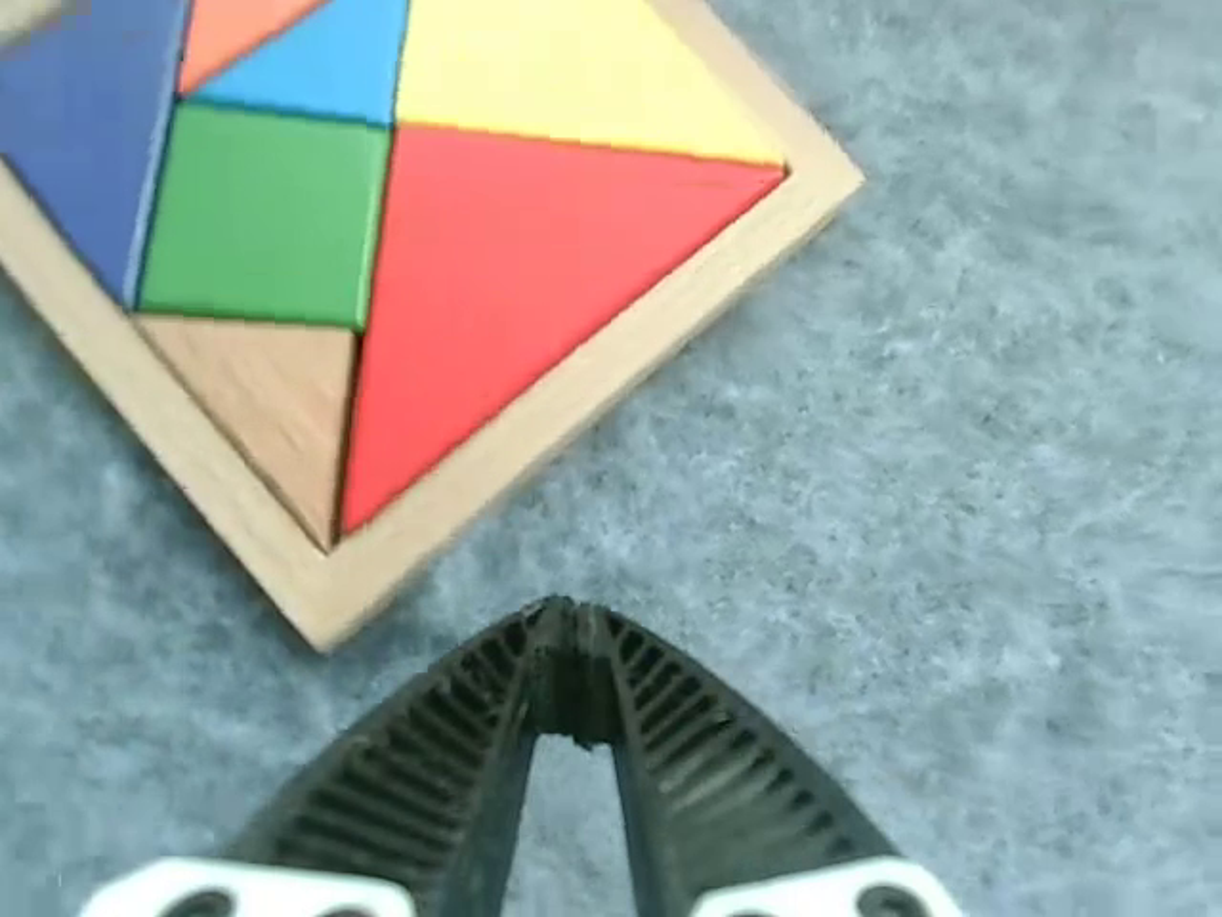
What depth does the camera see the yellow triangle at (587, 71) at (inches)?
Around 6.0 in

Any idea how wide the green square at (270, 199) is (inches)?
Around 1.4 in

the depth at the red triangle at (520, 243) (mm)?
Around 144 mm

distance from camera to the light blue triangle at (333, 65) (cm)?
Around 14.7 cm

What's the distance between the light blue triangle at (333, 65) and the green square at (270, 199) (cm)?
Around 2.7 cm

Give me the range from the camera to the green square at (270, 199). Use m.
Around 0.141 m

